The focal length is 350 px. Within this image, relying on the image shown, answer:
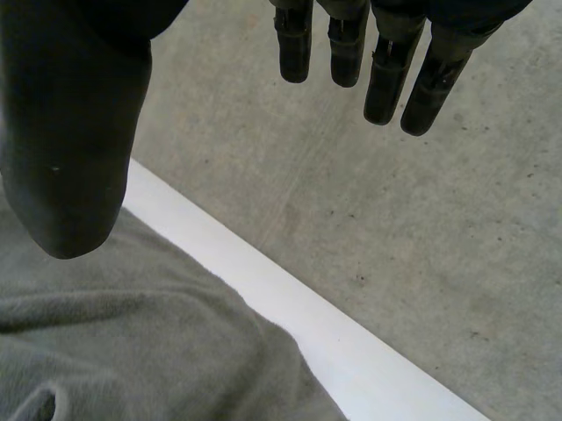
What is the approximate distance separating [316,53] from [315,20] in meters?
0.062

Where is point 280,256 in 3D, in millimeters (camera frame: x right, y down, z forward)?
(6, 101, 716)

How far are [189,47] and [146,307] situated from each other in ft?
2.080

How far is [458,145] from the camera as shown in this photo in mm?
567

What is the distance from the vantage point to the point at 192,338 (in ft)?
1.254

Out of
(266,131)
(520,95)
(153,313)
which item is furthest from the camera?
(266,131)

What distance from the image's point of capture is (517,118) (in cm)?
53.1

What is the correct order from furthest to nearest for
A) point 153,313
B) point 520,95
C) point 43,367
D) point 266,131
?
point 266,131 > point 520,95 > point 153,313 > point 43,367

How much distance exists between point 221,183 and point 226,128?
0.399 ft

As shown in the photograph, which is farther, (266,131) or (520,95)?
(266,131)

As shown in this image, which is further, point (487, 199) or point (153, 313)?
point (487, 199)

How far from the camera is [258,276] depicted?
25.16 inches

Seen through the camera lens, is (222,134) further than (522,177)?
Yes

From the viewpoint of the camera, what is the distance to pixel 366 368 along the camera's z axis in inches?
21.20

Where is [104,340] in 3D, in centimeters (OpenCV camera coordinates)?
(-16.9, 13.0, 33.3)

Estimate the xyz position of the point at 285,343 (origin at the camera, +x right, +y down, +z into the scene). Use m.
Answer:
(0.010, 0.170, 0.431)

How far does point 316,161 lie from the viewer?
0.674m

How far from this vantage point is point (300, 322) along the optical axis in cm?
57.1

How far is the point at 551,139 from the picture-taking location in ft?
1.687

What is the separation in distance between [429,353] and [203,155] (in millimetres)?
603

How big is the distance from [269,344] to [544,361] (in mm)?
442

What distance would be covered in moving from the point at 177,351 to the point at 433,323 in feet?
1.464

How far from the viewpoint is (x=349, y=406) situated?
1.464 ft
